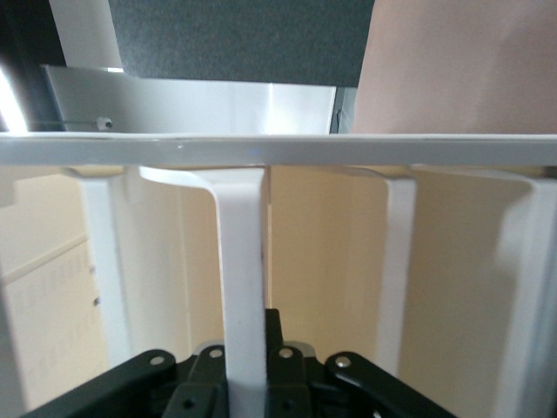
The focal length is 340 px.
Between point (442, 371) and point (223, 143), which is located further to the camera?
point (442, 371)

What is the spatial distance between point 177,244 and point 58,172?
0.085 meters

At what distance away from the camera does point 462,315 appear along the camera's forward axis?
217mm

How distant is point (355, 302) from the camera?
21.2 cm

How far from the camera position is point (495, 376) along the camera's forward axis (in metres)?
0.186

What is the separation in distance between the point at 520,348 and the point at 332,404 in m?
0.123

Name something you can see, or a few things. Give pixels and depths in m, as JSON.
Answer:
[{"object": "drawer handle", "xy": [243, 279], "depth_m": 0.100}]

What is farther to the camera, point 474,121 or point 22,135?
point 474,121

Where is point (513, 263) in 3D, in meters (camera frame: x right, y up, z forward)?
(0.119, -0.026, 0.172)

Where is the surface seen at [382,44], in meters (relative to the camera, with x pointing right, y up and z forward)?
(0.138, 0.229, 0.457)

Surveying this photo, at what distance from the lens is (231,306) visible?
0.100 meters

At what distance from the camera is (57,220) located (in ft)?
0.703

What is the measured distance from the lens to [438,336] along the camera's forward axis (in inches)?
9.49

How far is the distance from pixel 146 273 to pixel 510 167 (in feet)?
0.620

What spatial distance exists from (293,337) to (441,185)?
18.1cm

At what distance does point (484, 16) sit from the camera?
242 mm

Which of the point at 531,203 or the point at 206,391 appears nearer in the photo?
the point at 206,391

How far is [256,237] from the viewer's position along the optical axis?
0.099 metres
